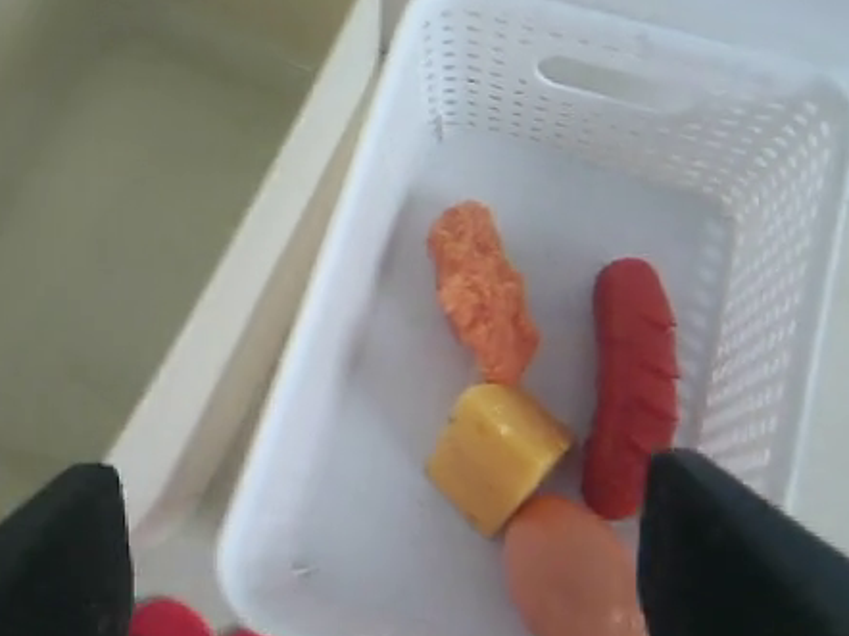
**Question:** Is the sausage farther from the left or right edge of the photo?
**Answer:** left

**Question:** If you kept only the pixel columns with index above width / 2, would the egg at (577, 585) still be visible?
**Answer:** yes

**Question:** Would a small leftward step of the gripper, as seen by the wrist camera, shrink its side-to-side gap to the sausage?
**Answer:** no

